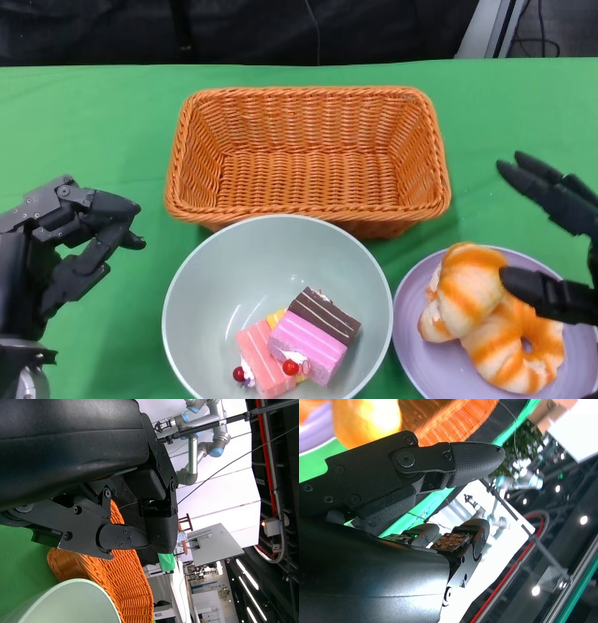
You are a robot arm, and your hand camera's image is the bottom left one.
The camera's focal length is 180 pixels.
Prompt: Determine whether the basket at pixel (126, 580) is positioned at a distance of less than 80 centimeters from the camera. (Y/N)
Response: Y

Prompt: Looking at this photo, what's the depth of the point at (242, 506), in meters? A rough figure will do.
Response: I'd say 2.07 meters.

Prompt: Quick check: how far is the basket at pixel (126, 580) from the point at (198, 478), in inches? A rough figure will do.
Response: The distance is about 70 inches.

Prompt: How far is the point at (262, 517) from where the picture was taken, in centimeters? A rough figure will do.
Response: I'd estimate 447 centimeters.

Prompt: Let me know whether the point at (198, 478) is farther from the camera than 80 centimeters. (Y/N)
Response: Y

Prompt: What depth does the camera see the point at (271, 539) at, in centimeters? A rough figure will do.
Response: Its depth is about 440 centimeters.

